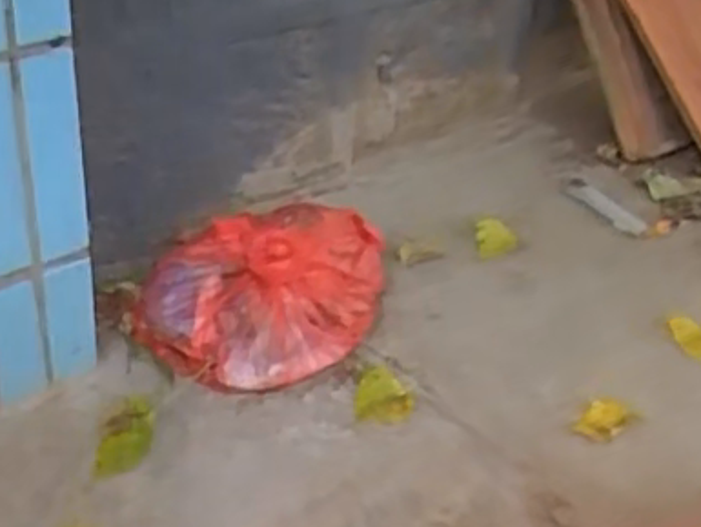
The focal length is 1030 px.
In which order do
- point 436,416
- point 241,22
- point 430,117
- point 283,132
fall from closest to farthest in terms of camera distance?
point 436,416 → point 241,22 → point 283,132 → point 430,117

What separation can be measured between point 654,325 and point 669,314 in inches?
1.05

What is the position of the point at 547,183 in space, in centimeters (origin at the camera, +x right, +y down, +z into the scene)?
(25.2, -10.3, 133.6)

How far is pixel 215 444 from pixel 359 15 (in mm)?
529

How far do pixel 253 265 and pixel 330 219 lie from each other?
12.0 centimetres

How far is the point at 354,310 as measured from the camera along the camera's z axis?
105.0 centimetres

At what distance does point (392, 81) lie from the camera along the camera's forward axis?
127.4 cm

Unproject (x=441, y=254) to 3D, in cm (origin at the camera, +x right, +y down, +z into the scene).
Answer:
(10.3, -1.0, 117.3)

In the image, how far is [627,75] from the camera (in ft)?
4.387

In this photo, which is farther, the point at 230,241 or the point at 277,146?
the point at 277,146

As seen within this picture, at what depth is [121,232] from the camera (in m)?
1.095

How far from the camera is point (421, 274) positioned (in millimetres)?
1149

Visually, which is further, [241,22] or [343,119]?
[343,119]

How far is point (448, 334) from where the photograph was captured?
3.536 ft

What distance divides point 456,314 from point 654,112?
1.468 ft

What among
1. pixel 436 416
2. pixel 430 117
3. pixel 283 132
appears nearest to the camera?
pixel 436 416

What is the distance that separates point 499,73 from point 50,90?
0.709 meters

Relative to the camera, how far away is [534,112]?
146.2cm

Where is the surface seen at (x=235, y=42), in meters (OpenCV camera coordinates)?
(-0.124, -0.238, 1.102)

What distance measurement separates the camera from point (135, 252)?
111.4 cm

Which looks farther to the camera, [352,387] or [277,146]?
[277,146]

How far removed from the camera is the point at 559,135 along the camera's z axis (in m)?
1.419

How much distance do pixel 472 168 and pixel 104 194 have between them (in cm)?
49.1
